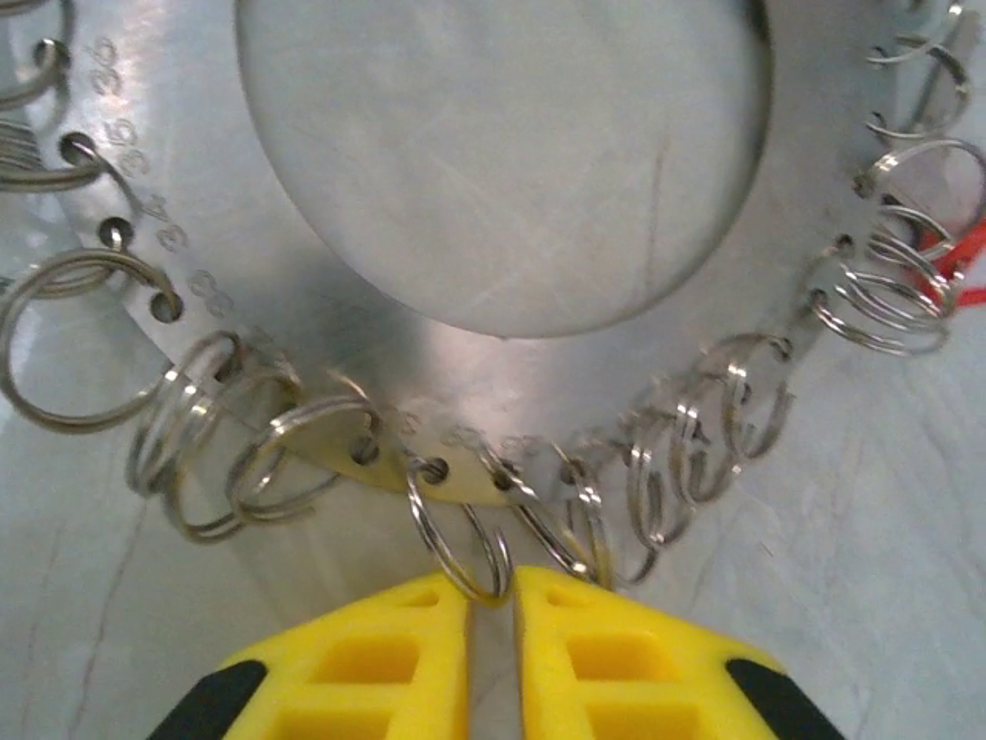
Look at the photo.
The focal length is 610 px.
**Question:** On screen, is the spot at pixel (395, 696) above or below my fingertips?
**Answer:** Below

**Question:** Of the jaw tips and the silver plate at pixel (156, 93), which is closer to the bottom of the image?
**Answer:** The jaw tips

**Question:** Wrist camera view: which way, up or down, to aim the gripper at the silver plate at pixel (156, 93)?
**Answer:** Up

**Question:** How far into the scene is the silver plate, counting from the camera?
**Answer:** 8.3 centimeters

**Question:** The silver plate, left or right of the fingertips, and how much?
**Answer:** Left 4.7 centimeters

